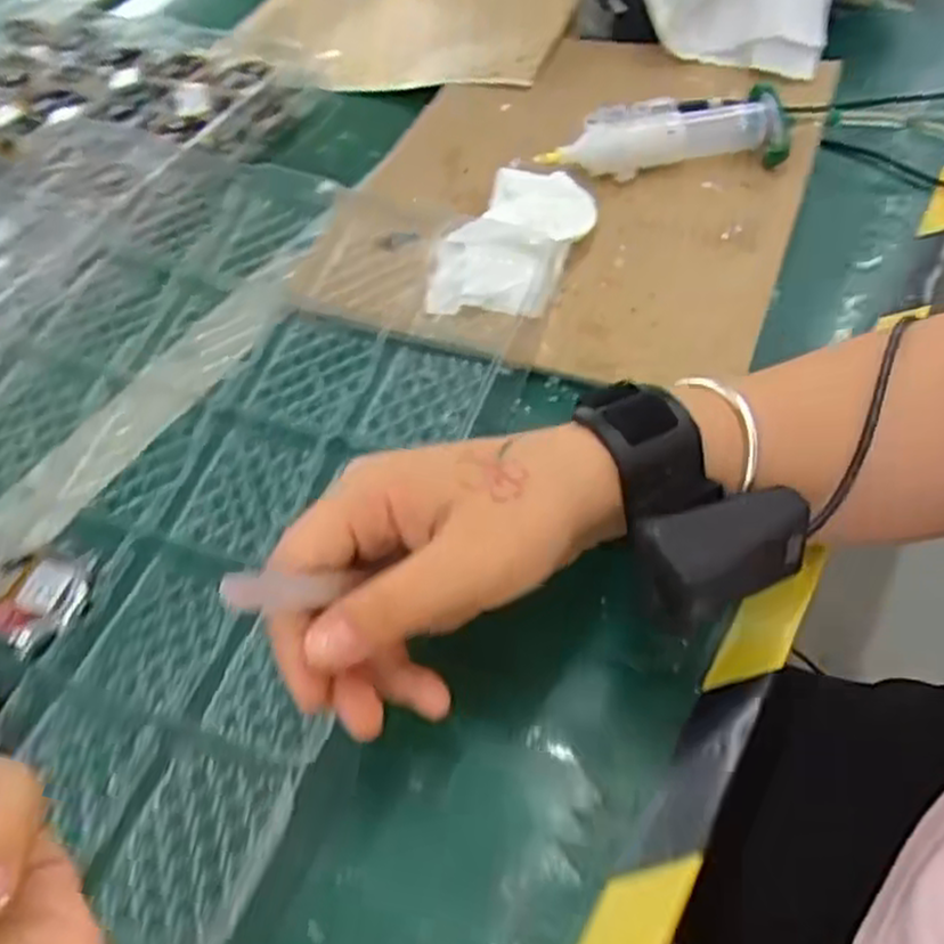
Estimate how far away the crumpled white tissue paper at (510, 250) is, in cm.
46.4
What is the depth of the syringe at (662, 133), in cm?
50.5
